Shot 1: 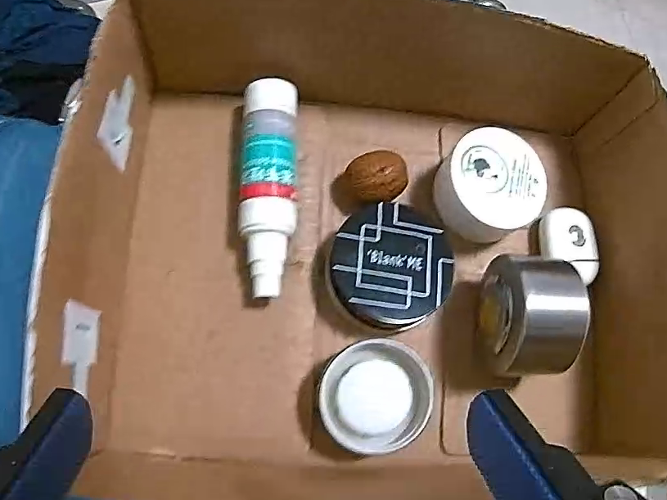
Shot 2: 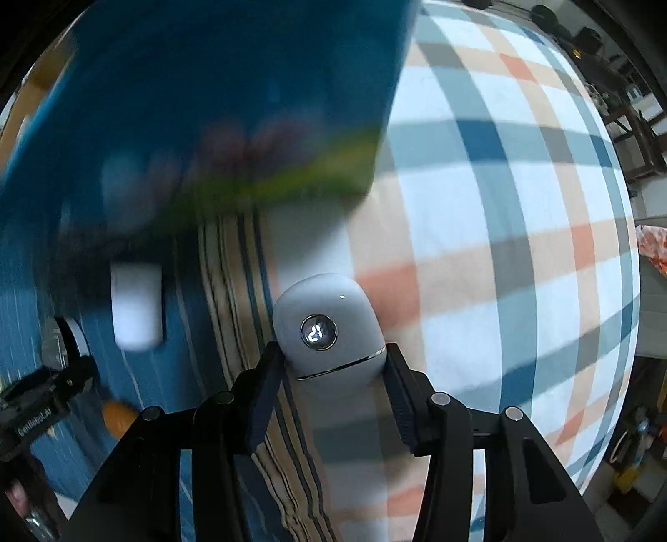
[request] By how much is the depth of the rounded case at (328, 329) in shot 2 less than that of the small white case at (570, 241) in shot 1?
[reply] 18.6 cm
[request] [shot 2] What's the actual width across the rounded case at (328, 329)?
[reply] about 4.1 cm
